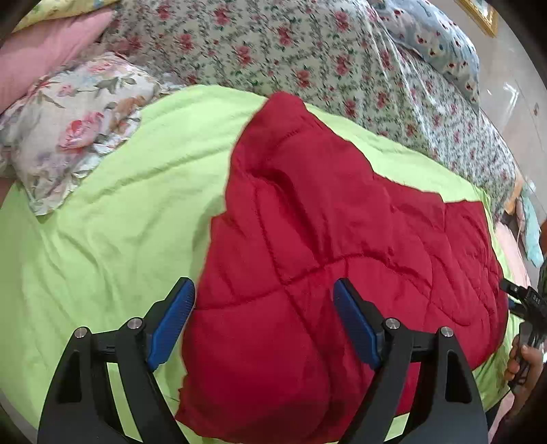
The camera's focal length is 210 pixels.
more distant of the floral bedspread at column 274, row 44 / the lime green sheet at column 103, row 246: floral bedspread
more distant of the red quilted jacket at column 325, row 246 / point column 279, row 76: point column 279, row 76
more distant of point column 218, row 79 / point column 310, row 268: point column 218, row 79
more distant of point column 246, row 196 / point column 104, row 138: point column 104, row 138
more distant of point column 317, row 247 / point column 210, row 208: point column 210, row 208
